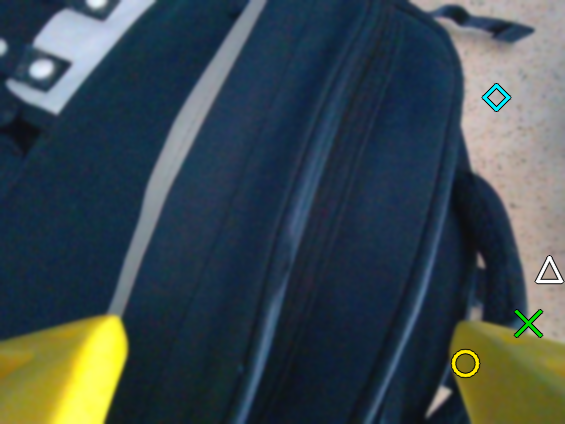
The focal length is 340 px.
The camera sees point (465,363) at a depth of 8.6 cm.
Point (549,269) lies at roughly 22.1 cm from the camera.
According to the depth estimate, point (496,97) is 25.1 cm from the camera.
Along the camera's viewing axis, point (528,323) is 21.3 cm out.
